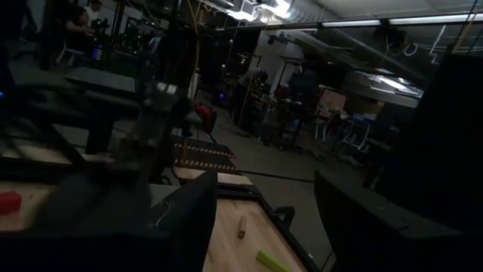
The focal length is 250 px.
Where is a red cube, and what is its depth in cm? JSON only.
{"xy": [10, 197], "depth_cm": 47.2}
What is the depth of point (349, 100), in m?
5.48
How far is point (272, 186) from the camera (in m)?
3.17
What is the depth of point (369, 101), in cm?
530.8
